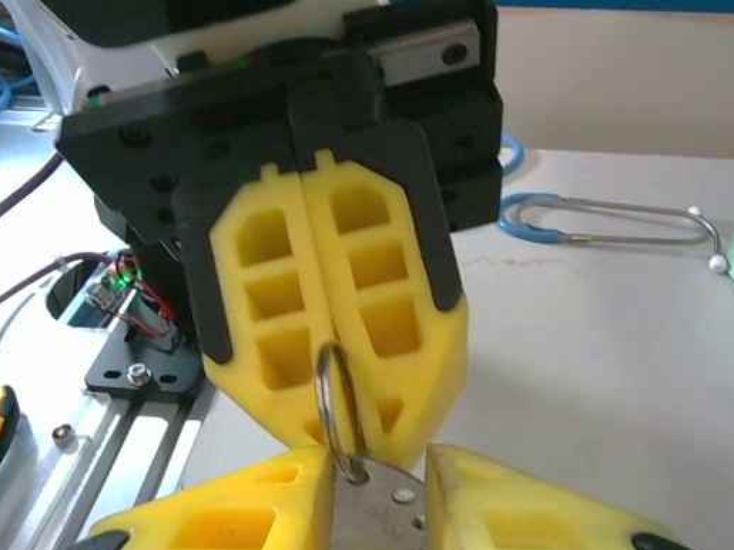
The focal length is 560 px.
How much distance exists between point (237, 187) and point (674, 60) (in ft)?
1.971

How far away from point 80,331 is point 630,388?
36.2 cm

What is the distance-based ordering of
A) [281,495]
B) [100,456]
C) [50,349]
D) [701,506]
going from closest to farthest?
1. [281,495]
2. [701,506]
3. [100,456]
4. [50,349]

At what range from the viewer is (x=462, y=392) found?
0.341 m

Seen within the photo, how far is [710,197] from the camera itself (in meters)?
0.513

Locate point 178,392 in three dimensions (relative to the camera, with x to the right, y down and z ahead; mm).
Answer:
(-111, 69, 331)

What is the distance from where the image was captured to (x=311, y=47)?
127 millimetres

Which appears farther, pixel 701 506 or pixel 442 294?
pixel 701 506

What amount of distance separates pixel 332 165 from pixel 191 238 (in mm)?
32

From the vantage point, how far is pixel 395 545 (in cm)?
9.8

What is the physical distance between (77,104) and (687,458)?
39.0cm

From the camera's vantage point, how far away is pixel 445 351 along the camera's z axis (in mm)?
100

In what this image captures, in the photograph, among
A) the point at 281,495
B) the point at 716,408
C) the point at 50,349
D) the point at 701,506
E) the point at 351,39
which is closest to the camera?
the point at 281,495

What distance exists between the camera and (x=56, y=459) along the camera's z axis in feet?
0.996

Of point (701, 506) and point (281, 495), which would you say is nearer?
point (281, 495)

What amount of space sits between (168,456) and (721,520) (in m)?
0.290

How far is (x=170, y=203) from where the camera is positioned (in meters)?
0.138

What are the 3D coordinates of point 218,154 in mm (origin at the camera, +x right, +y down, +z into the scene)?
(-33, -27, 126)

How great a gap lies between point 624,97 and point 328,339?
0.602 meters

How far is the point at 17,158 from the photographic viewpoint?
0.567m

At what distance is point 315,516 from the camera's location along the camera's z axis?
0.073 m

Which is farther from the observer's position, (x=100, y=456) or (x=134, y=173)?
(x=100, y=456)

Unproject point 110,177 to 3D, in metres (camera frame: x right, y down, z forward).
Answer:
(-0.059, -0.022, 0.128)
